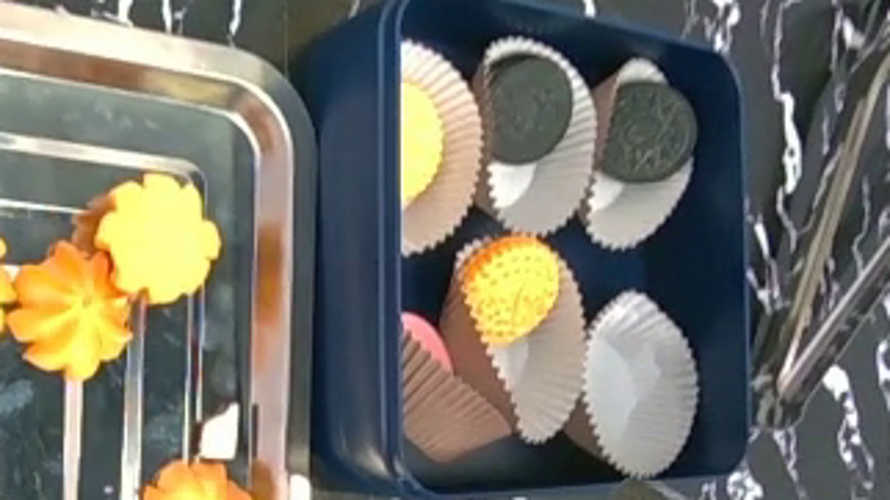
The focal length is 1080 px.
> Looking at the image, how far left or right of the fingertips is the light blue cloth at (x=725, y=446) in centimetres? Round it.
Light blue cloth not found.
